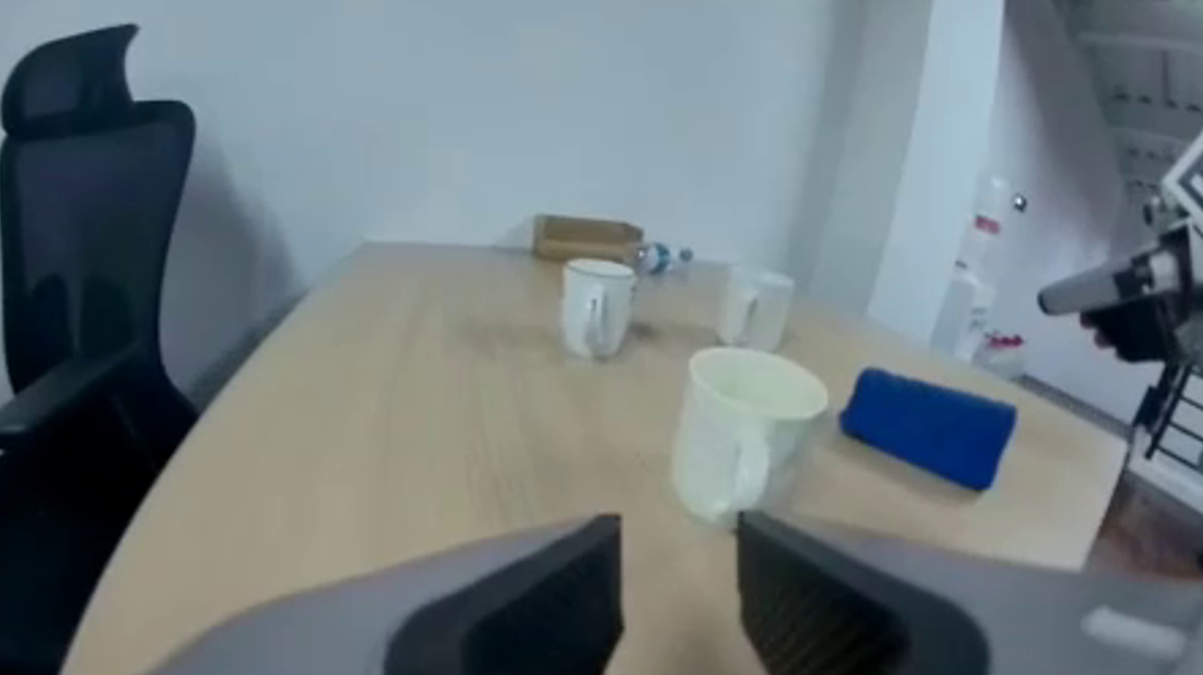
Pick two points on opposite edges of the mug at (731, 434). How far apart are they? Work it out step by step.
Actual size ≈ 7.0 cm
Edges: (679, 425), (800, 447)
Apparent size = sqrt((800 - 679)^2 + (447 - 425)^2) = 123 px
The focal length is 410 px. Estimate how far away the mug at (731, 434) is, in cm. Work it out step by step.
Depth = focal length * actual size / apparent size = 410 * 7.0 / 123 = 23.3 cm
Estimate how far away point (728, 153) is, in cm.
105.2
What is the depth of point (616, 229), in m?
0.91
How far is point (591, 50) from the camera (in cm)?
81.2
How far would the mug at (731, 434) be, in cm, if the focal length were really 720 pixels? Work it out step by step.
Depth = focal length * actual size / apparent size = 720 * 7.0 / 123 = 41.0 cm
